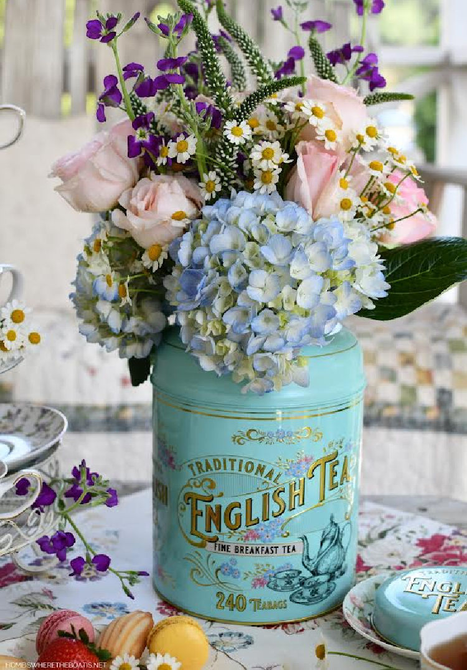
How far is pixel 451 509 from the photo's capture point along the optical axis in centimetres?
98

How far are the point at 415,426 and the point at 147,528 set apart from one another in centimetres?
95

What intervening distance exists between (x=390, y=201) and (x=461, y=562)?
0.35m

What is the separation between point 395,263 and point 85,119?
185 centimetres

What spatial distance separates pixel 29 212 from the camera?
233 centimetres

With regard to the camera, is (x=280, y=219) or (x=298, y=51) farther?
(x=298, y=51)

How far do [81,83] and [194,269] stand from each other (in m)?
2.41

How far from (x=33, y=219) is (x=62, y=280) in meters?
0.17

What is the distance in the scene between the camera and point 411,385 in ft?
5.73

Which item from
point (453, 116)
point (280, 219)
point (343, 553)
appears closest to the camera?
point (280, 219)

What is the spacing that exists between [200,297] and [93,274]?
0.11 meters

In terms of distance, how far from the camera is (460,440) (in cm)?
174

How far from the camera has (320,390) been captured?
0.67 metres

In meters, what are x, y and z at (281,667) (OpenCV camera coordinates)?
(0.03, 0.24, 0.65)

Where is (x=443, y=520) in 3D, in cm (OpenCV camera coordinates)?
(22, 20, 95)

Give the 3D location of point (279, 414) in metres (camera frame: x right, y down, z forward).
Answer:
(0.03, 0.06, 0.66)

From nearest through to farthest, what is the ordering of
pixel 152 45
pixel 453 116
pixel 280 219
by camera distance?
1. pixel 280 219
2. pixel 152 45
3. pixel 453 116

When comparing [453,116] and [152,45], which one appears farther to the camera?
[453,116]

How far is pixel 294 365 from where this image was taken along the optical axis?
0.64m

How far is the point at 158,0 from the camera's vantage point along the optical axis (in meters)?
2.85

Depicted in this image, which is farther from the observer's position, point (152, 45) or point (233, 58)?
point (152, 45)

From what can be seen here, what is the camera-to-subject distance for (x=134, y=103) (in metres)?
0.69

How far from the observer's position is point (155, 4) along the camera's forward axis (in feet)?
9.39
